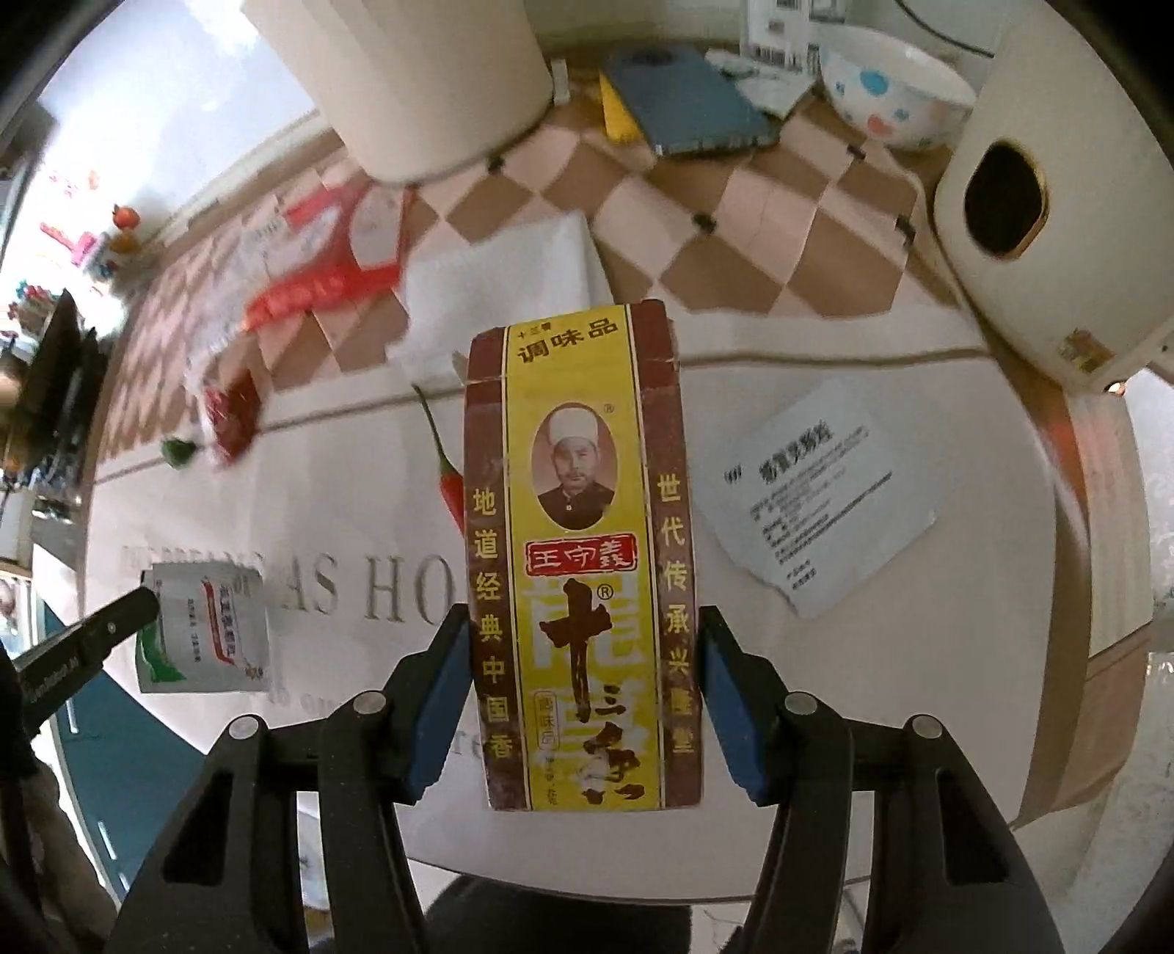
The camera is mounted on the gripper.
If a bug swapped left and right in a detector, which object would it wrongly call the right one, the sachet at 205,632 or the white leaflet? the sachet
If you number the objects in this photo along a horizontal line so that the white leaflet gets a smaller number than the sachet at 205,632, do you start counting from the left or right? right
